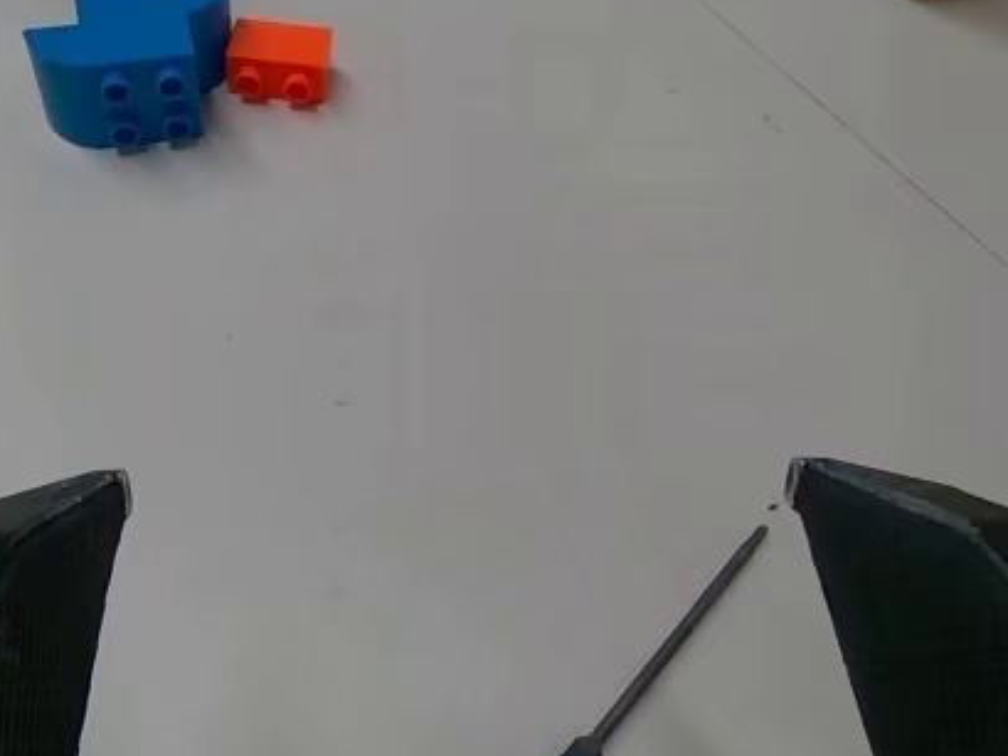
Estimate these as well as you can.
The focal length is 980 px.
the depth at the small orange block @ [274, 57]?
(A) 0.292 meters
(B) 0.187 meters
A
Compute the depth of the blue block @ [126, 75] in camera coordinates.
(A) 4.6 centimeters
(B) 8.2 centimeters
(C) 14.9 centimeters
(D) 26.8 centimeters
D
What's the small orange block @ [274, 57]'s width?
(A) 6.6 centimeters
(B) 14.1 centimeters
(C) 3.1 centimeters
C
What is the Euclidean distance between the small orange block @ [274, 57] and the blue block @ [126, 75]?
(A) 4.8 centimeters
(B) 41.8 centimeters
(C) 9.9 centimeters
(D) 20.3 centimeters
A
